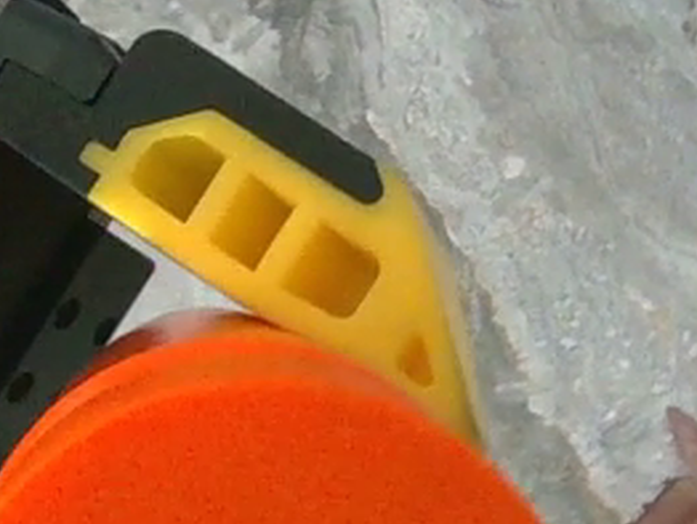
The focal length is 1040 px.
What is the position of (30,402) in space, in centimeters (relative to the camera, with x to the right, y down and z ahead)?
(-5.8, 2.6, 18.3)

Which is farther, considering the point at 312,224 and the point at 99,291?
the point at 99,291

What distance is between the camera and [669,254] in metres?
0.40

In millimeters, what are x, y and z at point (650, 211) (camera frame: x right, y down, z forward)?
(109, -18, 413)

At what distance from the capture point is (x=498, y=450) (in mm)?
406

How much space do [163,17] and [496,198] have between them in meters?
0.27

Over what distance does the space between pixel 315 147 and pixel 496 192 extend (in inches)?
12.57

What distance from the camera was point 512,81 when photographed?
0.47m

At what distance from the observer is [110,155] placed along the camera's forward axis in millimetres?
138

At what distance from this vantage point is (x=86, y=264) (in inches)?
7.18

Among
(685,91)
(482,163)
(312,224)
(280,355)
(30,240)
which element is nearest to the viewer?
(280,355)

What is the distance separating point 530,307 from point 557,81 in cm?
10.0

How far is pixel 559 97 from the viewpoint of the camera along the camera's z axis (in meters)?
0.45

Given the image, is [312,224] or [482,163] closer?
[312,224]

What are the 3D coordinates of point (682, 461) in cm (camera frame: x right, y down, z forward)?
(10.1, 6.2, 33.9)

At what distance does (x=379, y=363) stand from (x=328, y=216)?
0.02 m

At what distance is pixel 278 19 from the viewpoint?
56.6 cm

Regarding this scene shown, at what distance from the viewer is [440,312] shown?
139mm

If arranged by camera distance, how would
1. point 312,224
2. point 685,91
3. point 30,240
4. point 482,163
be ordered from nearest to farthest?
point 312,224
point 30,240
point 685,91
point 482,163

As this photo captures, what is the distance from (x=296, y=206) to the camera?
0.455 ft

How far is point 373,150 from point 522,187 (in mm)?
80

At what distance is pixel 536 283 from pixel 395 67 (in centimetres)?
14.0
